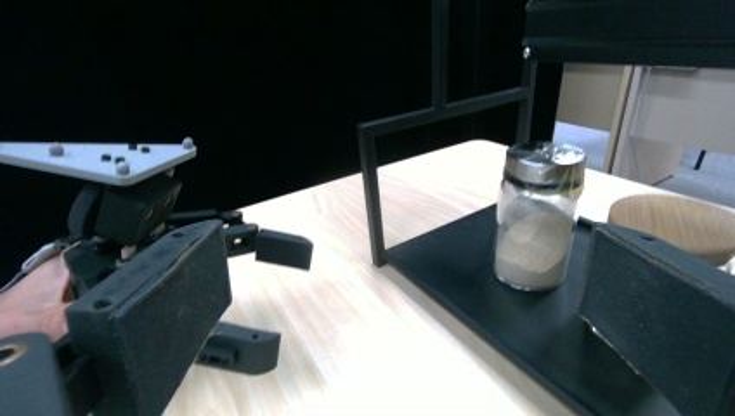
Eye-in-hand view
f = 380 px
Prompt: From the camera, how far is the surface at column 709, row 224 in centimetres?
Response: About 22.1 cm

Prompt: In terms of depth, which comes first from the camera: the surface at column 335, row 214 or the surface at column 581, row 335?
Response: The surface at column 581, row 335

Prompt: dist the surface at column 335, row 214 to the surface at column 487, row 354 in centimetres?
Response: About 27.0 cm

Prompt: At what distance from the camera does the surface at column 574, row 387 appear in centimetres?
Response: About 23.4 cm

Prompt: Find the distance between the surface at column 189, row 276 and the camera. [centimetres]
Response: About 7.7 cm

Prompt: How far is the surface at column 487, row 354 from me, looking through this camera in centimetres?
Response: About 27.4 cm

